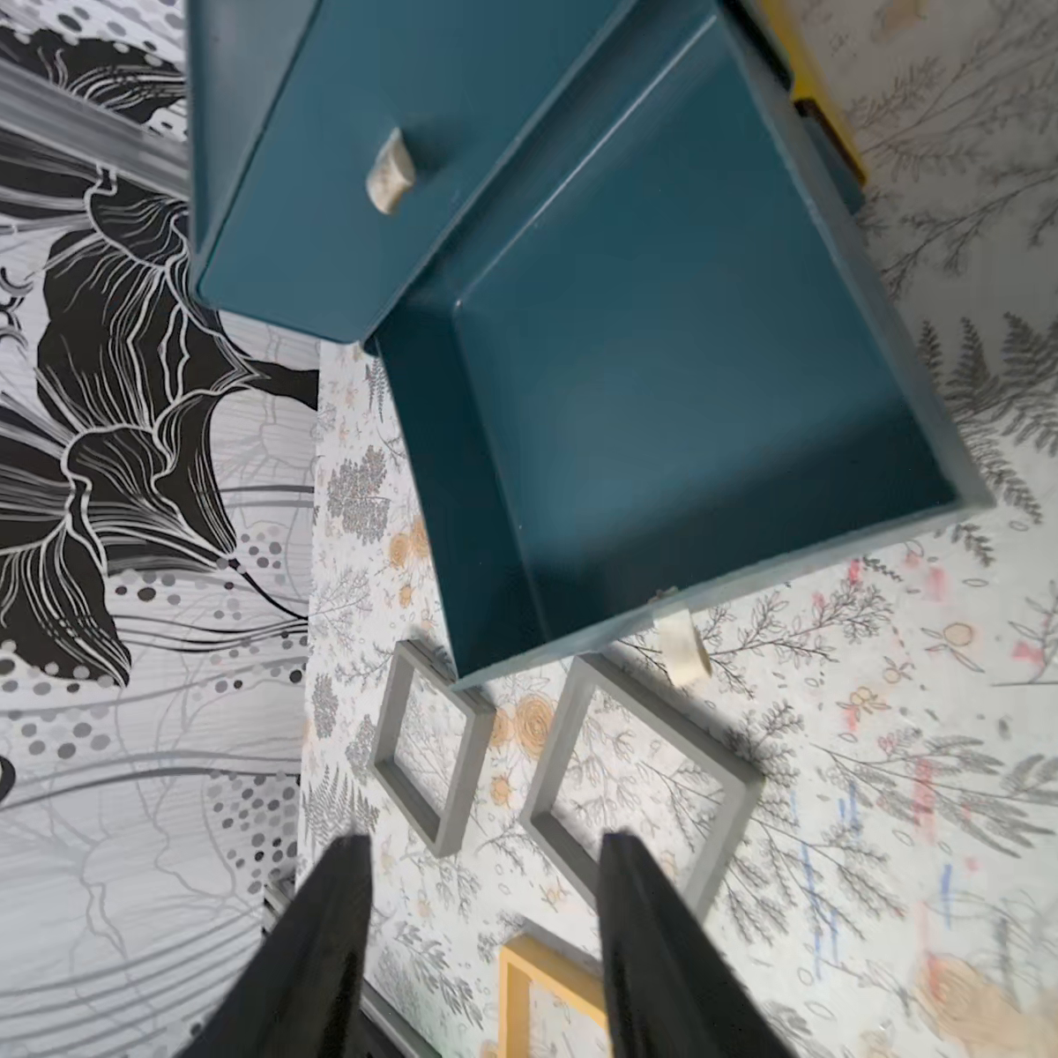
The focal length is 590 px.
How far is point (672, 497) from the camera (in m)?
0.247
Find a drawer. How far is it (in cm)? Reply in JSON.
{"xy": [447, 71], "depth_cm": 17.8}
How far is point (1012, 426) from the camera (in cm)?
21.7
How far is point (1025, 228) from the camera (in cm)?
21.8
